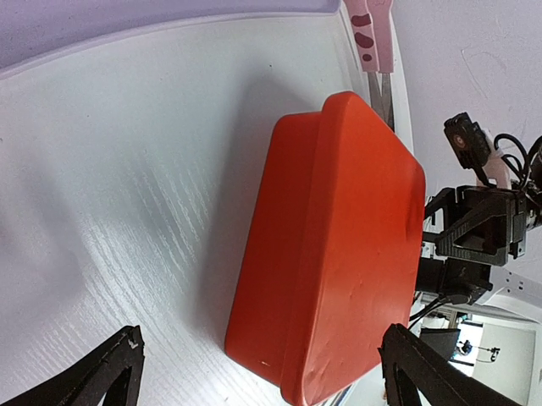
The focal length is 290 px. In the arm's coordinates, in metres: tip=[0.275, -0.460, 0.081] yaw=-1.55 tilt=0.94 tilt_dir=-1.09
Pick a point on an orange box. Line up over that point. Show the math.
Orange box: at (328, 277)
Spot straight below the gripper: (159, 293)
Gap right in the image: about 0.051 m
Gap up in the image: about 0.012 m
Image right, in the arm's axes = (cos(yaw), sin(yaw)) = (cos(-1.55), sin(-1.55)) = (0.021, -1.000)
Image up, in the arm's axes = (-sin(yaw), cos(yaw)) = (1.000, 0.021)
Move = gap right * image right + gap up * image up = 0.051 * (0.021, -1.000) + 0.012 * (1.000, 0.021) = (0.013, -0.051) m
New position = tip + move = (0.275, -0.460) + (0.013, -0.051) = (0.288, -0.511) m
Length of the move = sqrt(0.013^2 + (-0.051)^2) = 0.053 m
Already lined up (within 0.02 m)? 0.053 >= 0.02, so no
